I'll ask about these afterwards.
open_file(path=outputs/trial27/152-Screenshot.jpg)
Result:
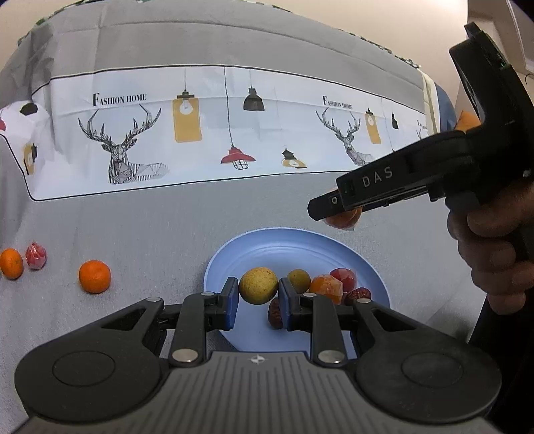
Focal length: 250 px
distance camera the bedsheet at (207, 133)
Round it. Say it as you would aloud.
fifty-two centimetres
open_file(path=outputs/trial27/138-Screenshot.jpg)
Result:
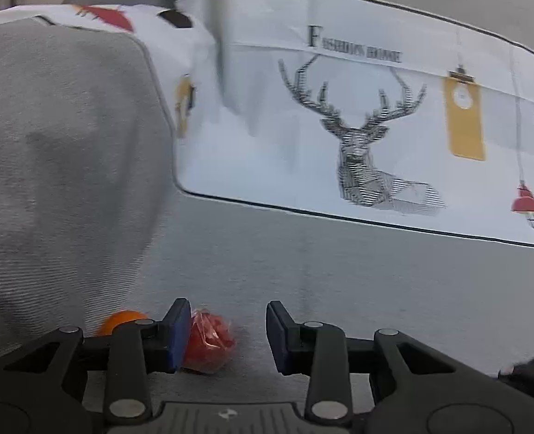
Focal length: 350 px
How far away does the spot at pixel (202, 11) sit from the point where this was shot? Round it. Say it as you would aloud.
thirty-eight centimetres
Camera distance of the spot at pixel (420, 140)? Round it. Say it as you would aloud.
thirty-eight centimetres
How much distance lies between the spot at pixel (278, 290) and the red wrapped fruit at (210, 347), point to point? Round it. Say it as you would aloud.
eight centimetres
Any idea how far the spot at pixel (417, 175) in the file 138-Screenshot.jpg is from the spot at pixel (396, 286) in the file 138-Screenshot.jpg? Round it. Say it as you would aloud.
eighteen centimetres
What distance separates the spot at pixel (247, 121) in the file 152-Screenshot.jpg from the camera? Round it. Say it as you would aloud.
fifty-six centimetres
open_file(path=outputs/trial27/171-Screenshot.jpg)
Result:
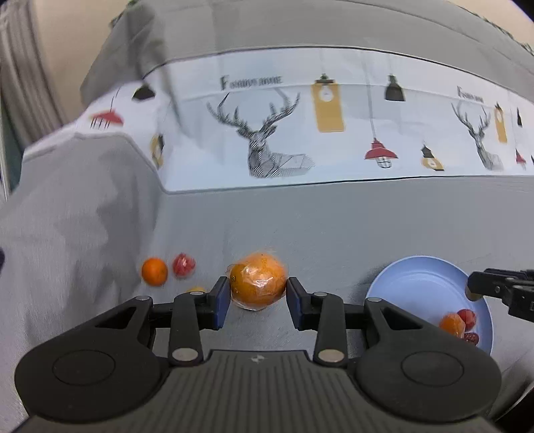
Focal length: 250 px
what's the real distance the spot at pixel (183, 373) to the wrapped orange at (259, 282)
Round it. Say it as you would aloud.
nine centimetres
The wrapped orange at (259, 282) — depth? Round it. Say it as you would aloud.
fourteen centimetres
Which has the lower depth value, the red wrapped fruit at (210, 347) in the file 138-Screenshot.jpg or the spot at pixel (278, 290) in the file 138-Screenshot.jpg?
the red wrapped fruit at (210, 347) in the file 138-Screenshot.jpg
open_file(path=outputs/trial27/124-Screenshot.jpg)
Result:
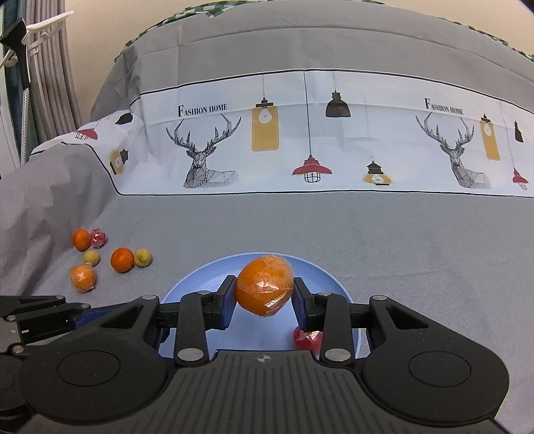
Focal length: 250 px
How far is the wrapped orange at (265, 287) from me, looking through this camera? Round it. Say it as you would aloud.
thirteen centimetres
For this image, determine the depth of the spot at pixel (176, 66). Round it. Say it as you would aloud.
fifty-three centimetres
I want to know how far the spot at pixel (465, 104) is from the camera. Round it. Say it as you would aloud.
forty-five centimetres
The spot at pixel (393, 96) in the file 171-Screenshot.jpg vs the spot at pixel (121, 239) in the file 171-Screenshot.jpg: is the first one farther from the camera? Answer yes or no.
yes
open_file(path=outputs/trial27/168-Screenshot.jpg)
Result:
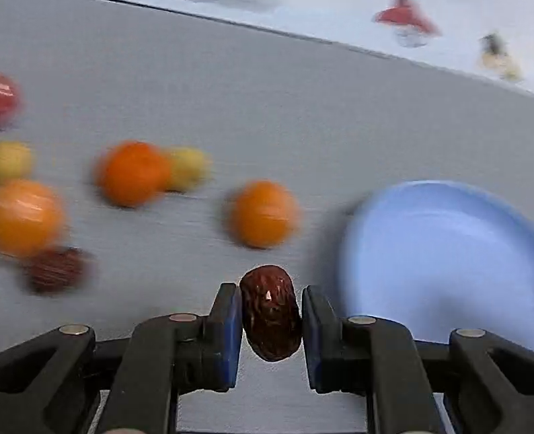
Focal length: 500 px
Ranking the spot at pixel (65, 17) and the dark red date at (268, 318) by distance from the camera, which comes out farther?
the spot at pixel (65, 17)
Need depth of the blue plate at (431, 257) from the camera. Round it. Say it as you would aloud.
thirty-one centimetres
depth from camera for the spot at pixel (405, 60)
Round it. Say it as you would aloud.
forty-nine centimetres
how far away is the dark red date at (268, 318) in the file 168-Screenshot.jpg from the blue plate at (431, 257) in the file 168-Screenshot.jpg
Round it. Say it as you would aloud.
twenty centimetres
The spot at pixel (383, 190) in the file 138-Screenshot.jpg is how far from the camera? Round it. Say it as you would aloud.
thirty-five centimetres
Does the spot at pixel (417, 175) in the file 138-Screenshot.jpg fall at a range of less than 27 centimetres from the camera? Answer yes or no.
no
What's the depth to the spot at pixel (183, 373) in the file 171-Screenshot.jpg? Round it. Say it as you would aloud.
five centimetres
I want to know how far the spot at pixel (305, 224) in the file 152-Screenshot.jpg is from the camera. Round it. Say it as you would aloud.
thirty-eight centimetres
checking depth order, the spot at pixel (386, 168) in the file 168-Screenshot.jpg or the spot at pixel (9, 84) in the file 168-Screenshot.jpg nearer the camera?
the spot at pixel (9, 84) in the file 168-Screenshot.jpg
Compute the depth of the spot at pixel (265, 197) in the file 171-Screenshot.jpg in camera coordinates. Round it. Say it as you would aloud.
forty-one centimetres
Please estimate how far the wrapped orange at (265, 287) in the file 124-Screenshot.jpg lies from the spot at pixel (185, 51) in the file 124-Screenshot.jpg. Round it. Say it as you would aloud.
sixty-five centimetres
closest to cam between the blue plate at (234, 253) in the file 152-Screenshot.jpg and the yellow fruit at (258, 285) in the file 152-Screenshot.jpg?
the yellow fruit
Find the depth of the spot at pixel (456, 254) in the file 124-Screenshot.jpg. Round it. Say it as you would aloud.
twenty-eight centimetres
